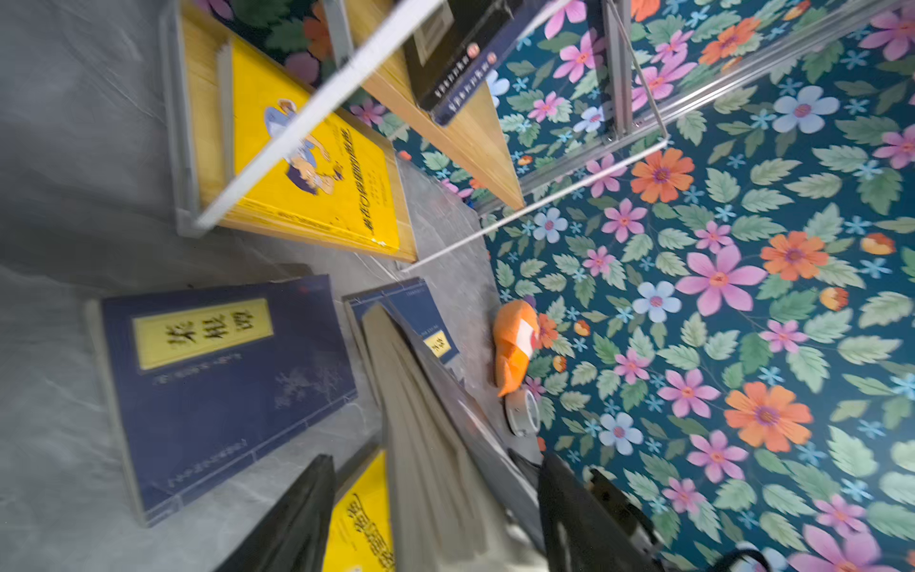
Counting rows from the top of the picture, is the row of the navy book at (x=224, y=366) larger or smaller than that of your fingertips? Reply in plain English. The row number is smaller for the navy book at (x=224, y=366).
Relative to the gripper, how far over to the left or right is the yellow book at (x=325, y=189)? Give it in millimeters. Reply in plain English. For the fingers to line up with the yellow book at (x=325, y=189), the hand should shift 116mm left.
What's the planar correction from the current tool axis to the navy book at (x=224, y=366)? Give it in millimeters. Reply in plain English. To center the navy book at (x=224, y=366) on the tool axis, the gripper moves 159mm left and 69mm down.
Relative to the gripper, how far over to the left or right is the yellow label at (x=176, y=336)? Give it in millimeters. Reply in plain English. For the fingers to line up with the yellow label at (x=176, y=336), the hand should shift 175mm left.
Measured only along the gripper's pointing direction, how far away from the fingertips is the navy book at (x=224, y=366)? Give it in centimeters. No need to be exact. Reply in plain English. In the gripper's forward direction, the gap from the tips to the navy book at (x=224, y=366) measures 13cm.
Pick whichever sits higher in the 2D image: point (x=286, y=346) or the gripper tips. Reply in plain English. In the 2D image, point (x=286, y=346) appears higher than the gripper tips.
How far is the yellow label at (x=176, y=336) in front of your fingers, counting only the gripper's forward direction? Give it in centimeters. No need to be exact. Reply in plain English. Along where the gripper points, the separation between its tips and the yellow label at (x=176, y=336) is 12cm.
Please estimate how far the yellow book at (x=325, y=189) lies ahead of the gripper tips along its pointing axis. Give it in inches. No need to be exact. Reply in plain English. The approach-axis offset between the TCP and the yellow book at (x=325, y=189) is 11in.
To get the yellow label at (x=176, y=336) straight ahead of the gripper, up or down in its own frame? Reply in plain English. In the end effector's frame, pointing straight at the yellow label at (x=176, y=336) requires the gripper to move down.
